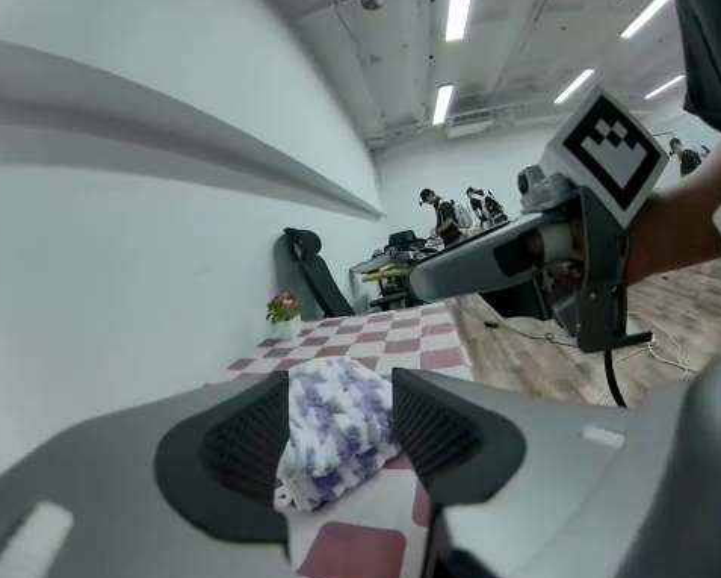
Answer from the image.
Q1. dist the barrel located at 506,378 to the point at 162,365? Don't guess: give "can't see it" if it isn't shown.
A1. can't see it

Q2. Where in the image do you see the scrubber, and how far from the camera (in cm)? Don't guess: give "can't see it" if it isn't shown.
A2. can't see it

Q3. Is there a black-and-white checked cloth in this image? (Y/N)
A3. N

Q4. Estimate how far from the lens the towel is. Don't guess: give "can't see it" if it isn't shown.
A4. 22 cm

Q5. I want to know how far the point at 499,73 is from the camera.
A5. 255 cm

